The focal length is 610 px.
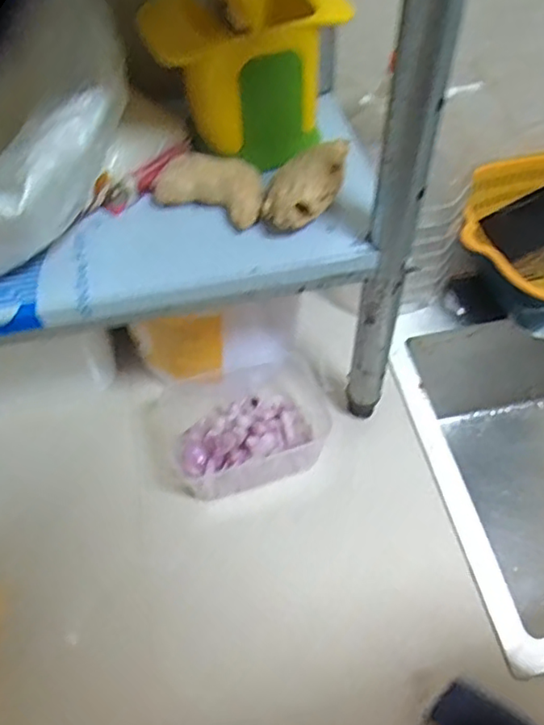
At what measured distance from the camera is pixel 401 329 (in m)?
0.66

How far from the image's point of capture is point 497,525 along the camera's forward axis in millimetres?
729

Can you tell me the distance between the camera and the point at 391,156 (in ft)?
1.18

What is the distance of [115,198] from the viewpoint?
44.3 centimetres

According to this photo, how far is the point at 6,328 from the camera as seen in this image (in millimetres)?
397

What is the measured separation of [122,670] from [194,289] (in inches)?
12.30

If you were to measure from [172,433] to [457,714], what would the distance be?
33.7cm

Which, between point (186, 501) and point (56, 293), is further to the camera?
point (186, 501)

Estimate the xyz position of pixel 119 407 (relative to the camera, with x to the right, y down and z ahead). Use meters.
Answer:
(-0.154, 0.045, 0.622)

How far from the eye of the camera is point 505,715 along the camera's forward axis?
0.43 meters

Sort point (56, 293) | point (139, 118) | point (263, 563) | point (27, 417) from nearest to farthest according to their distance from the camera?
point (56, 293)
point (139, 118)
point (263, 563)
point (27, 417)

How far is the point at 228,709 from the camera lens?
1.534 ft

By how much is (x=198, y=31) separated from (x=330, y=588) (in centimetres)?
42.8

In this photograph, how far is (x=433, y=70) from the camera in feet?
1.02

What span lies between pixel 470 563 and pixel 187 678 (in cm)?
25.0

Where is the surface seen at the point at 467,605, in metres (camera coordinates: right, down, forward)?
(0.159, 0.197, 0.491)

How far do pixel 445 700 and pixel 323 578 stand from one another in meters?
0.13

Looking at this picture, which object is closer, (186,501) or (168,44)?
(168,44)

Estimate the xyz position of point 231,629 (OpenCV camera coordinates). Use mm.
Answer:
(-33, 216, 497)

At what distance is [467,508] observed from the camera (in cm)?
54.7

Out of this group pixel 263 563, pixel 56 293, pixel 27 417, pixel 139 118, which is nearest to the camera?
pixel 56 293

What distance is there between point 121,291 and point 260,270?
0.307 ft

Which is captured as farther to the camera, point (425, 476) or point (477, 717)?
point (425, 476)
